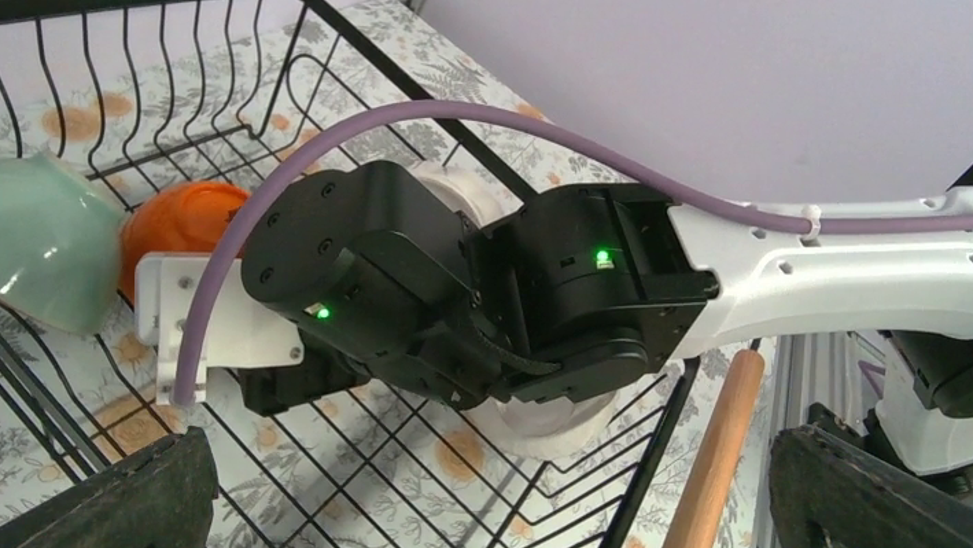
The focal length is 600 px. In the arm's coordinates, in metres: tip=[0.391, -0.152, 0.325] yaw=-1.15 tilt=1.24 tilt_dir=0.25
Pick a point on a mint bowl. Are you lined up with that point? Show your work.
Mint bowl: at (10, 236)
Where the gripper would land if it went straight down: below the image
Offset right in the image ≈ -0.161 m
Offset up in the image ≈ 0.161 m
Image right, in the arm's axes = (cos(yaw), sin(yaw)) = (cos(-1.15), sin(-1.15)) = (0.408, -0.913)
Image up, in the arm's axes = (-sin(yaw), cos(yaw)) = (0.913, 0.408)
Move = offset right × image right + offset up × image up = -0.161 × (0.408, -0.913) + 0.161 × (0.913, 0.408) = (0.081, 0.213) m
Goal = tip + move = (0.391, -0.152) + (0.081, 0.213) = (0.472, 0.061) m
Length of the move = √(0.081² + 0.213²) = 0.228 m
Lined up (within 0.02 m)? 0.228 ≥ 0.02, so no
